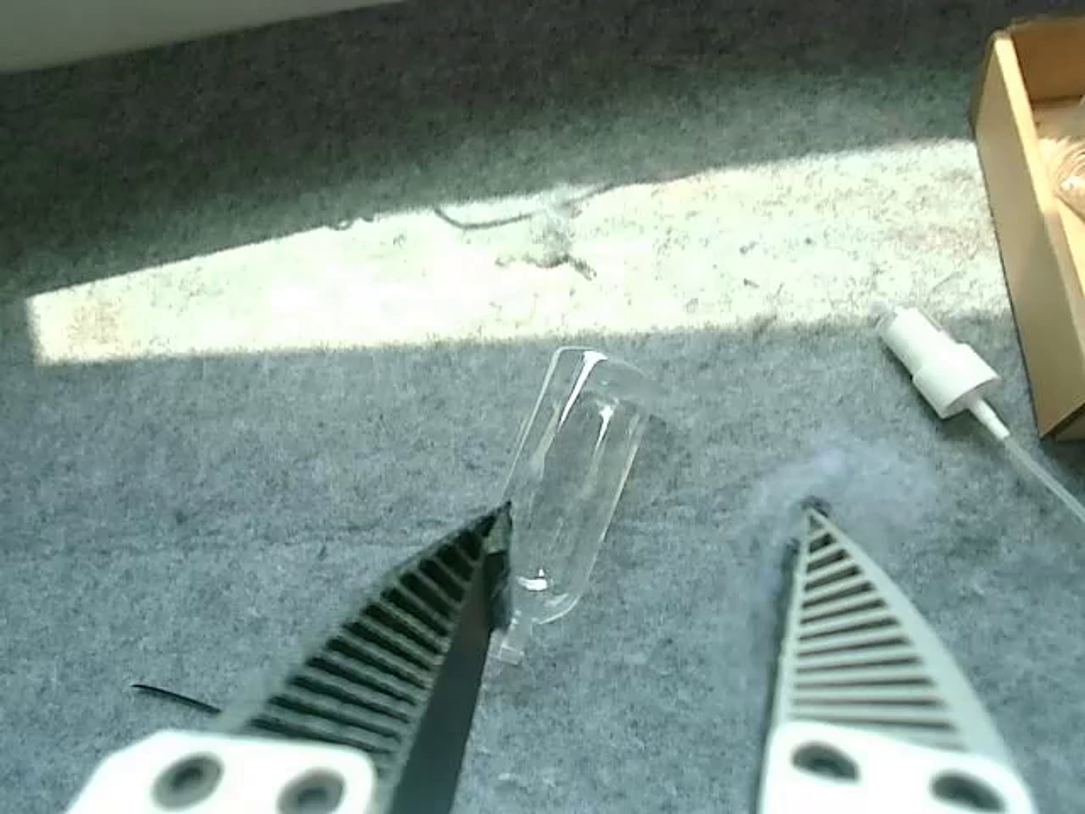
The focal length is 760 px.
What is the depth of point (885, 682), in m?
0.085
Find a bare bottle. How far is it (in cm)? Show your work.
Pixel: (577, 463)
Endpoints: (506, 489), (608, 527)
Size in the image = √((608 - 506)² + (527 - 489)²) = 109 px
Physical size ≈ 4.3 cm
Distance = focal length · physical size / size in the image = 760 · 4.3 / 109 = 30.0 cm
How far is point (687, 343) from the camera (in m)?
0.307
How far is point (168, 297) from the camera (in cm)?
37.5
